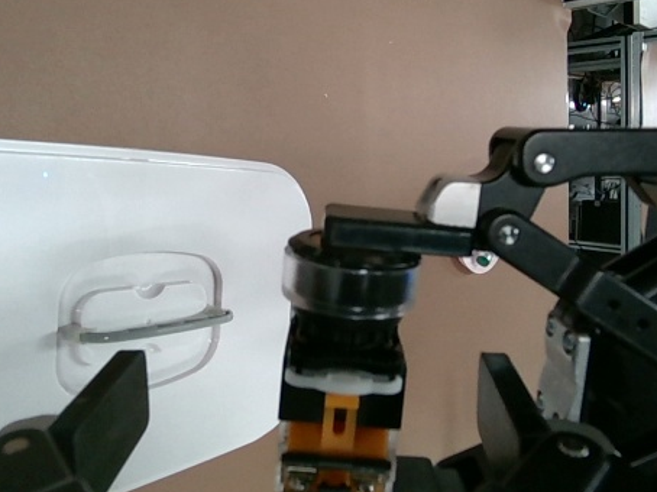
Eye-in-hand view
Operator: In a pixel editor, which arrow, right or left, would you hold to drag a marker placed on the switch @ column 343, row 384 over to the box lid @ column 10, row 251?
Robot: left
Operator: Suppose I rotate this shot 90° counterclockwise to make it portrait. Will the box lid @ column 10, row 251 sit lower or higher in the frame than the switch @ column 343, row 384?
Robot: lower
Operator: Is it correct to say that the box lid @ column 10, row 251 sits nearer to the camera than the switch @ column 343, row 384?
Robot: no
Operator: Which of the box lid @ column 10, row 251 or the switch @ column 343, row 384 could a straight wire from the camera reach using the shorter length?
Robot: the switch
